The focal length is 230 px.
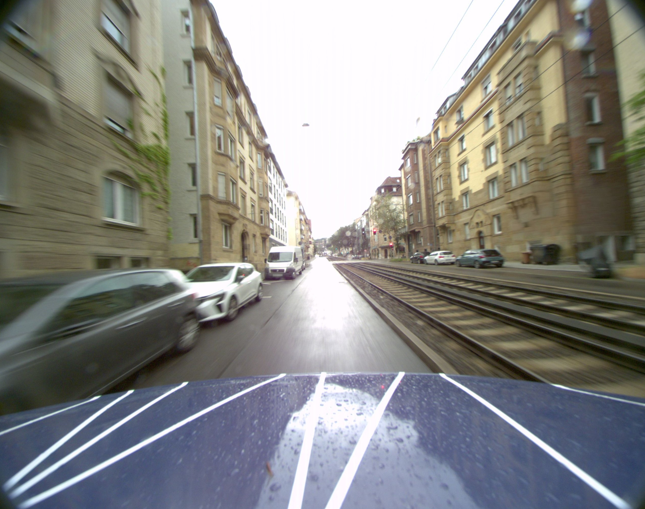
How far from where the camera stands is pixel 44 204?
5.85 metres

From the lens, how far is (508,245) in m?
19.9

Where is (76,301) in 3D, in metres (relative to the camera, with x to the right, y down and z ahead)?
(-2.53, 0.48, 2.39)

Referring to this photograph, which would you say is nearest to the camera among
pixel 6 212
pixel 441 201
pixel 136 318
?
pixel 136 318

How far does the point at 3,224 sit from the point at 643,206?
2388cm

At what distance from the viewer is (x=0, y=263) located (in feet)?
16.5

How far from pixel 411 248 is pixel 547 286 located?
1408 inches

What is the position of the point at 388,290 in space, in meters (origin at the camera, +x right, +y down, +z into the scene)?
(3.08, 1.67, 10.68)

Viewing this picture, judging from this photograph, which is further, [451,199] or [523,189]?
[451,199]

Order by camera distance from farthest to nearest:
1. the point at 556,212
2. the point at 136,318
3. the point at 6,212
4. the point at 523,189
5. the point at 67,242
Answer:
1. the point at 523,189
2. the point at 556,212
3. the point at 67,242
4. the point at 6,212
5. the point at 136,318

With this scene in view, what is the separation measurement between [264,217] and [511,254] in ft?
79.6

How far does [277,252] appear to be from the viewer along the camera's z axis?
55.6 ft

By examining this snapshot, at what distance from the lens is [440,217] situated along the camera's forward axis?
2985 centimetres

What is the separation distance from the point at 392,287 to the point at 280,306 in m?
6.05

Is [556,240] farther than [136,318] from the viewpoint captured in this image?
Yes

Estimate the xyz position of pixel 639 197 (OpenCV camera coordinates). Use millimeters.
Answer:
(15991, -2891, 11569)

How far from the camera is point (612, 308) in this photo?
5.37 metres

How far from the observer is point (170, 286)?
13.0ft

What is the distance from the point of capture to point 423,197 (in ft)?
120

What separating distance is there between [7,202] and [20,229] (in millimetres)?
593

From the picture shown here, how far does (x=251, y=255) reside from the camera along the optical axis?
875 inches

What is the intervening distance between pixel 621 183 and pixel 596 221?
3.07m

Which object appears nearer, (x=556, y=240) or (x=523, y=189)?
(x=556, y=240)
